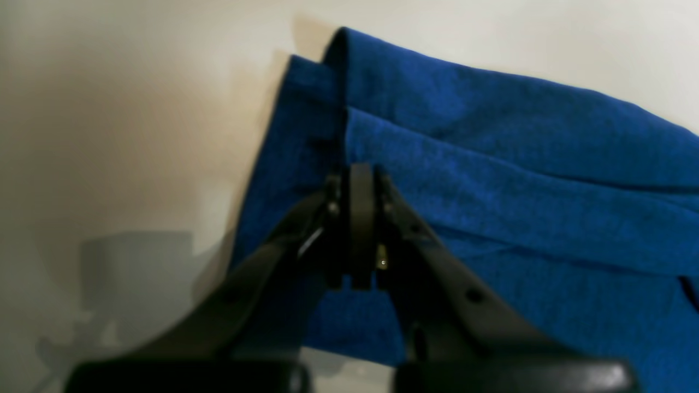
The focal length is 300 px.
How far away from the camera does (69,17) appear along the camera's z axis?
14.1 cm

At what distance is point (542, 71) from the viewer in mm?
164

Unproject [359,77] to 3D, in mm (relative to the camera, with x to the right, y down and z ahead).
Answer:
(2, -59, 144)

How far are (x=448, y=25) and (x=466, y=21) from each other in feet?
0.037

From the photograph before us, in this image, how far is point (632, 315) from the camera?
16.1 centimetres

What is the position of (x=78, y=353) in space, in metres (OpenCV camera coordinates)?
(-0.137, 0.076, 0.144)

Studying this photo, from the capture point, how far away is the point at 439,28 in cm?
16.0

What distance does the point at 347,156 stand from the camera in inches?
5.56

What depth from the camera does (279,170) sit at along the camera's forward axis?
146 millimetres

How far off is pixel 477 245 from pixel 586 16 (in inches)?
5.80

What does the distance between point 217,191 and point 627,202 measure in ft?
0.704

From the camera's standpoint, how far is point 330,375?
0.500 feet

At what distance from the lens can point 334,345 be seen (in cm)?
14.7

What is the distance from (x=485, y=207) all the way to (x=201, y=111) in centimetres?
15.0

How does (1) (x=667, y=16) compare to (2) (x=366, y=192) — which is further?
(1) (x=667, y=16)

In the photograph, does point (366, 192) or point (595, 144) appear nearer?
point (366, 192)

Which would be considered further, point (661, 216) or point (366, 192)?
point (661, 216)

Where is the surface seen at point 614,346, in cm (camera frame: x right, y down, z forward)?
(14.3, 8.1, 16.1)

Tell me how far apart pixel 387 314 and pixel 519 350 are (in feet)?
0.343

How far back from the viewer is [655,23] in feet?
0.568

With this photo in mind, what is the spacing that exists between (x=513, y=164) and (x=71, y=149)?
221 millimetres
